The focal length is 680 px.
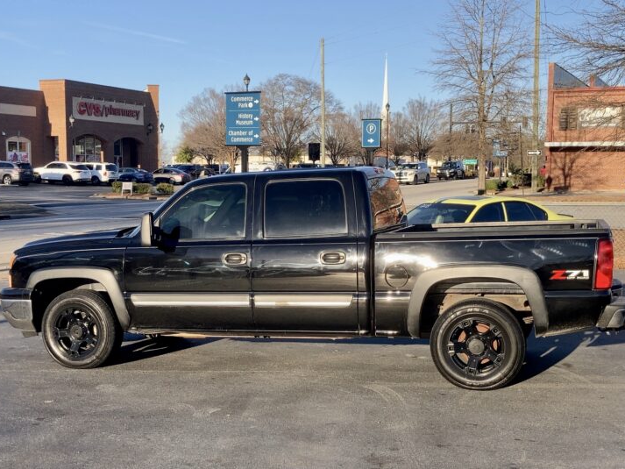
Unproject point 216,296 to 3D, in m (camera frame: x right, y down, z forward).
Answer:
(-0.85, 0.55, 5.98)

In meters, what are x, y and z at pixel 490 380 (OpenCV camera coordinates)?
(1.48, 1.21, 5.63)

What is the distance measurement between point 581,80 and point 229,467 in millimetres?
13002

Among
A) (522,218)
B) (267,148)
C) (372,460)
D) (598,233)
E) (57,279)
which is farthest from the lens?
(267,148)

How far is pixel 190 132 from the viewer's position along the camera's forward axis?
2926 inches

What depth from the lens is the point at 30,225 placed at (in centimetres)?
2207

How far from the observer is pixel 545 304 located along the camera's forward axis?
18.0ft

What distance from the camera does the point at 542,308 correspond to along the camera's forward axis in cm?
548

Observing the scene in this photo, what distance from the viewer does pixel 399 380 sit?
19.6ft

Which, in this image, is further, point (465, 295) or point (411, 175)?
point (411, 175)

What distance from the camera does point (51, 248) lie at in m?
6.34

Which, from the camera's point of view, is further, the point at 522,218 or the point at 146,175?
the point at 146,175

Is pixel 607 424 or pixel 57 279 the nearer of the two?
pixel 607 424

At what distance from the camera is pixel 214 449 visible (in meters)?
4.50

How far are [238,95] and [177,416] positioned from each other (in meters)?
23.2

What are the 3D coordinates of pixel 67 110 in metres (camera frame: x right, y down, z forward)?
(-20.13, -10.17, 55.78)

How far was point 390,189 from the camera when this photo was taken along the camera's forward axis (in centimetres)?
654

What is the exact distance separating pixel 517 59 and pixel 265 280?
28135 mm

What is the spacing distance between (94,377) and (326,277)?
234 centimetres

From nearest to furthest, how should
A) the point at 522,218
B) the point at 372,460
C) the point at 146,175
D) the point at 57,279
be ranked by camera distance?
1. the point at 372,460
2. the point at 57,279
3. the point at 522,218
4. the point at 146,175

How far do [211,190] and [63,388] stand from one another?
2.15 meters

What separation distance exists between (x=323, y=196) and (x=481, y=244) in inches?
55.9

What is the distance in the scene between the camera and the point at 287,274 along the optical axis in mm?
5833
